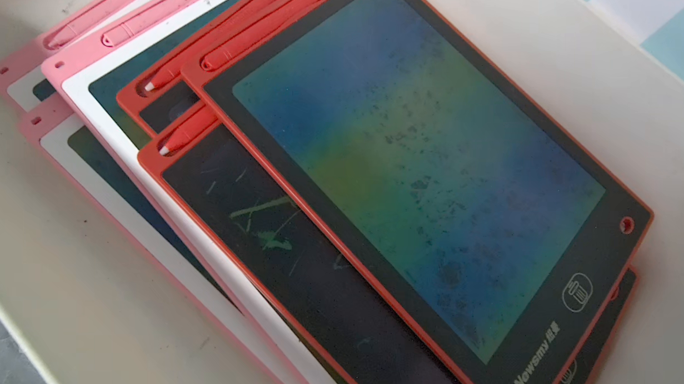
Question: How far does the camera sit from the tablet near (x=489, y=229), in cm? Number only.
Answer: 18.0

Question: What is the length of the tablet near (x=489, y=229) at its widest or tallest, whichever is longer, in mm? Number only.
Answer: 207

